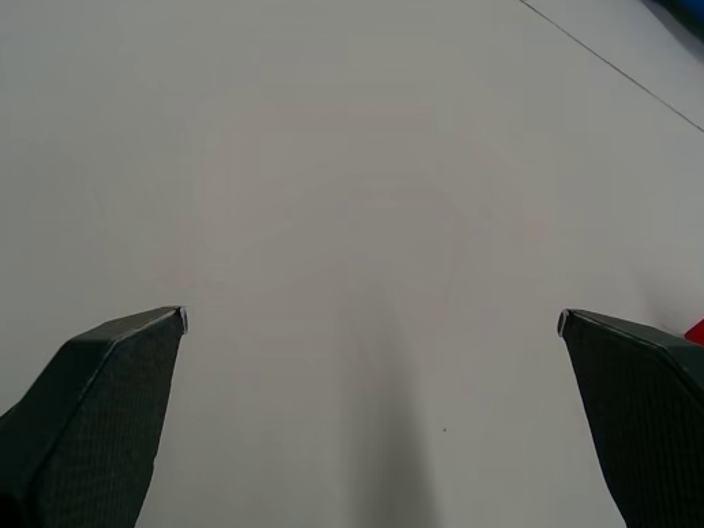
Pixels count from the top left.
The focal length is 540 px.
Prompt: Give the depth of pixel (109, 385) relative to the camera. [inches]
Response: 2.7 inches or so.

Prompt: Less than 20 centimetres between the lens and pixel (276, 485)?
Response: Yes

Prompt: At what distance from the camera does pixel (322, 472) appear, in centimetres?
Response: 13.1 centimetres, roughly.

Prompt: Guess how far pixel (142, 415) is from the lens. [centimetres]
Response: 7.7 centimetres, roughly.

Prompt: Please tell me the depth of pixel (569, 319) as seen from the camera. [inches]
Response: Looks like 3.8 inches.

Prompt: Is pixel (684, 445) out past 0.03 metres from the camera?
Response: Yes

